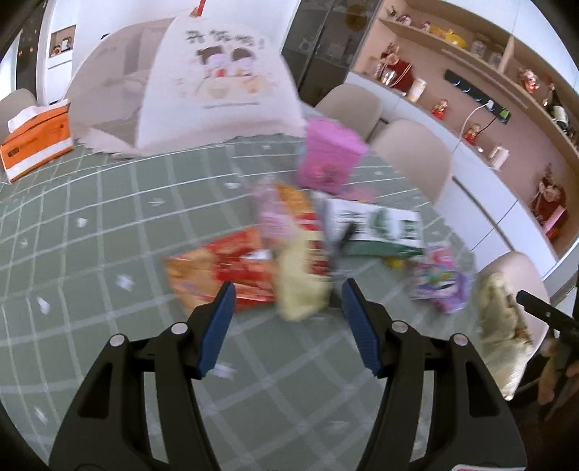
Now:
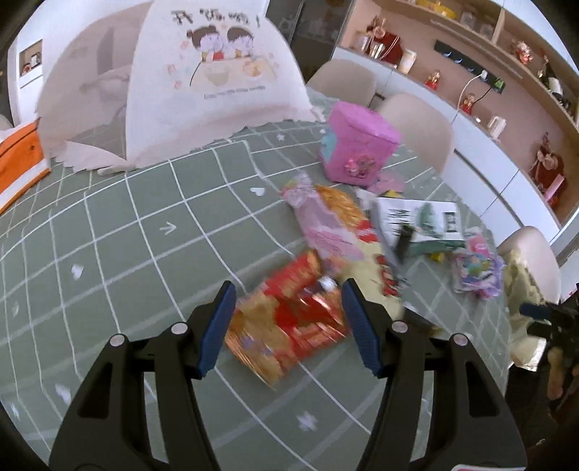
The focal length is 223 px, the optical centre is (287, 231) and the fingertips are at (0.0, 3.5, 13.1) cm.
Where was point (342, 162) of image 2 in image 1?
[308, 169]
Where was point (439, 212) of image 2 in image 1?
[396, 218]
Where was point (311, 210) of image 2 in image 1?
[266, 201]
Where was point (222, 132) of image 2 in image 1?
[215, 138]
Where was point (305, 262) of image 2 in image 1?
[246, 235]
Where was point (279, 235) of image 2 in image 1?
[241, 218]
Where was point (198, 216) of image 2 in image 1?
[182, 197]
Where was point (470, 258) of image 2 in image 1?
[430, 268]
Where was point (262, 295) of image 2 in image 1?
[202, 250]
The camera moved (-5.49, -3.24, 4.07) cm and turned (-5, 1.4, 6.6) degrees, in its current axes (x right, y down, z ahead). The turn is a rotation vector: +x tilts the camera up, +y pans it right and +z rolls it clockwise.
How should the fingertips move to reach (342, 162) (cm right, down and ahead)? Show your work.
Match in image 1: (308, 169)
Lens distortion: small
Corrected for the turn = (308, 169) rotated by (5, -1.4, -6.6) degrees = (294, 146)
Parallax in x = 294 - 342 = -48 px
Pixels from centre = 294 - 287 = 7 px
Depth = (focal length × move right - pixels from centre × move ahead) / parallax = (223 × (-5.49) - 7 × 4.07) / (-48) = (-1224.27 - 28.49) / (-48) = -1252.76 / (-48) = 26.1 cm
Right of the camera ≈ 6.8 cm
Down from the camera ≈ -8.4 cm
Offset = (right, down, depth) - fingertips = (6.8, -8.4, 26.1) - (0.0, 3.5, 13.1) = (6.8, -11.9, 13.0) cm
If I closed now, would that point be between the fingertips? no
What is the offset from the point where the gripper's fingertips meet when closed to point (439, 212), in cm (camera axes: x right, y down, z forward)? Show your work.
Match in image 1: (396, 218)
Lens distortion: too large to triangulate
Depth by eye ≈ 22.7 cm
Right of the camera ≈ 18.7 cm
Down from the camera ≈ -2.3 cm
Offset = (right, down, depth) - fingertips = (18.7, -2.3, 22.7) - (0.0, 3.5, 13.1) = (18.7, -5.8, 9.6) cm
If I closed now, would that point be between the fingertips? no
